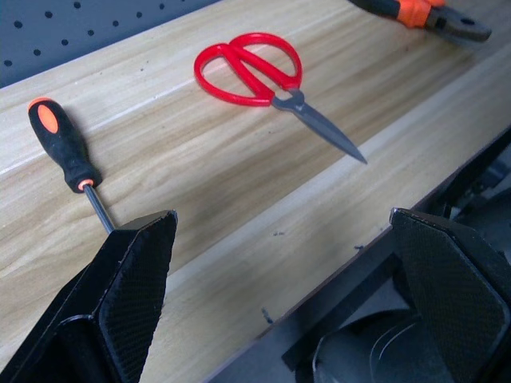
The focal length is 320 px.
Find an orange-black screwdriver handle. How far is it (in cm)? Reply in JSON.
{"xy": [61, 139], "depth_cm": 21.1}
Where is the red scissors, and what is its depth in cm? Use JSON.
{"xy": [233, 51], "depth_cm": 27.0}
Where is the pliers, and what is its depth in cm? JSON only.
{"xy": [416, 13], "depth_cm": 28.0}
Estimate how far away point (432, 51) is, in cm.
28.8
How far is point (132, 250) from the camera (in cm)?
7.1
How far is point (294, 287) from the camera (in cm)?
18.3
